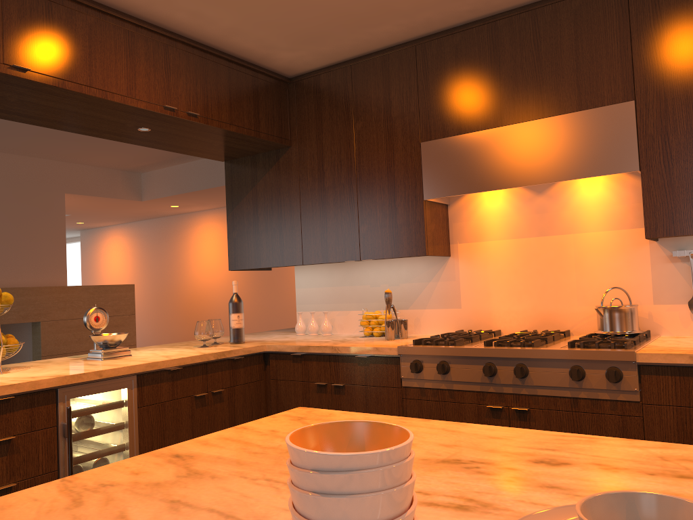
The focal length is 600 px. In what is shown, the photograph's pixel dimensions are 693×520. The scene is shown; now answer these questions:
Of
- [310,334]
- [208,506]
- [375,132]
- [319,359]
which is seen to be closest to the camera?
[208,506]

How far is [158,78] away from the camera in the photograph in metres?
3.00

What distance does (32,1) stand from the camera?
8.20ft

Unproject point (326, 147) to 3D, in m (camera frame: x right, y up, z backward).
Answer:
(-0.12, 0.69, -3.67)

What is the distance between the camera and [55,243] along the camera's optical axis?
24.8ft

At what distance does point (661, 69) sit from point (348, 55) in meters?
1.70

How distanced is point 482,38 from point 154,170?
252 inches

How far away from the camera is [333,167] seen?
11.9 feet

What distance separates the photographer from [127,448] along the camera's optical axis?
271 cm

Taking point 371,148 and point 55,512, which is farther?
point 371,148

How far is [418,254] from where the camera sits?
330 centimetres

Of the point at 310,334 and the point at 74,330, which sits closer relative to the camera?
the point at 310,334

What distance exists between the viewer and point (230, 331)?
3.59 meters

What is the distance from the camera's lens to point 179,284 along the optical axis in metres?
10.3

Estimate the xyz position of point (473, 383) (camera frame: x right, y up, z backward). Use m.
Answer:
(0.58, -0.56, -2.74)

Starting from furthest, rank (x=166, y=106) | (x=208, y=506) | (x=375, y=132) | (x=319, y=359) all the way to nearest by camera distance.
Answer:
1. (x=375, y=132)
2. (x=319, y=359)
3. (x=166, y=106)
4. (x=208, y=506)

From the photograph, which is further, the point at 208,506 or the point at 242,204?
the point at 242,204

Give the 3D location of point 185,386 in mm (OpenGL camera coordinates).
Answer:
(-805, -630, -2994)

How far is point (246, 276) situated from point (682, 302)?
23.7ft

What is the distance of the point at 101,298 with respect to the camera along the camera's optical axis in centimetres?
781

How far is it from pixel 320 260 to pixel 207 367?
98cm

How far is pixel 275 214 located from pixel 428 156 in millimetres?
1136

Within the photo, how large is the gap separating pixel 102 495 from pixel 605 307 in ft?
8.07
